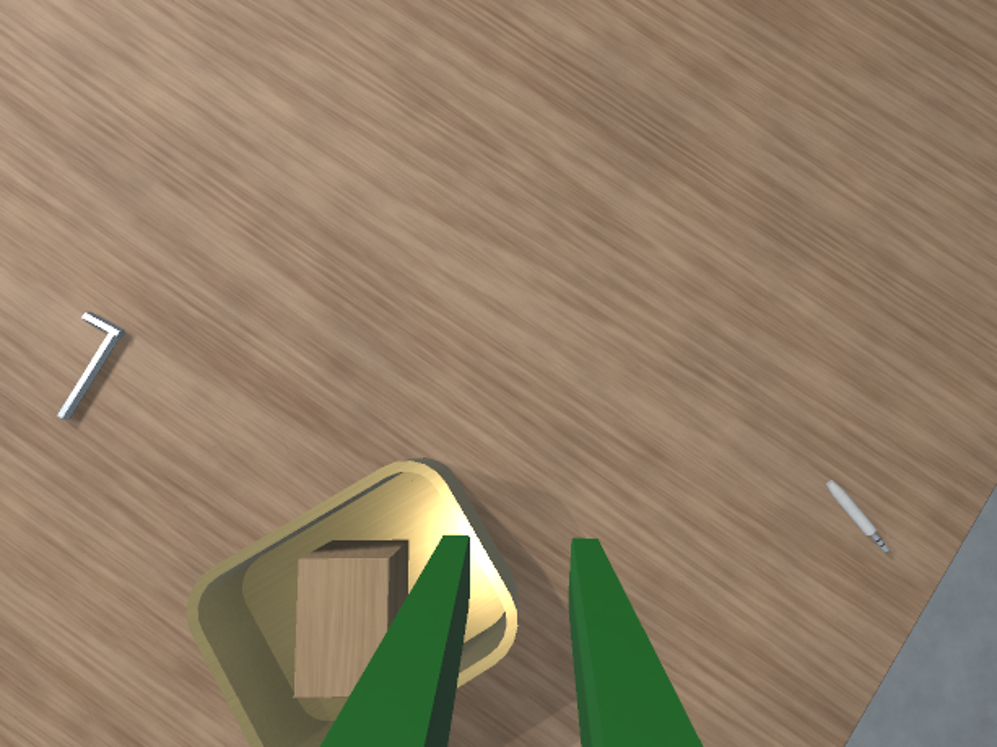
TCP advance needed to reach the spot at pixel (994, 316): 10.2 inches
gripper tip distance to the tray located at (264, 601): 11.0 inches
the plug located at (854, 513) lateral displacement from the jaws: 7.4 inches to the right
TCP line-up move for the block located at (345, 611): 3.4 inches to the left / 4.7 inches down
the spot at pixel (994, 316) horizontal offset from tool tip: 11.2 inches to the right
